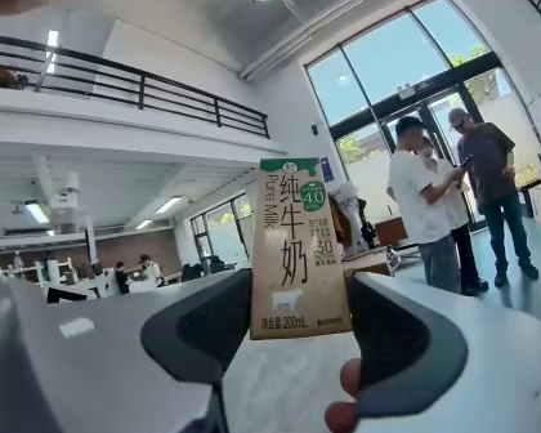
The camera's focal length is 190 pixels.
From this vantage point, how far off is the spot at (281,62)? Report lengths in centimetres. 337.9 cm
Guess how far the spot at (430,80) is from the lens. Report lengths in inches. 76.2 in
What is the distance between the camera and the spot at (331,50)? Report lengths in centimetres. 286.8 cm
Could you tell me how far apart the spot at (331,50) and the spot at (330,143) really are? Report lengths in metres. 2.017 m
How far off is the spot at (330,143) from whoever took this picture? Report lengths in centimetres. 309.7 cm
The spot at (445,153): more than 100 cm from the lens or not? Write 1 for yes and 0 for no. 1
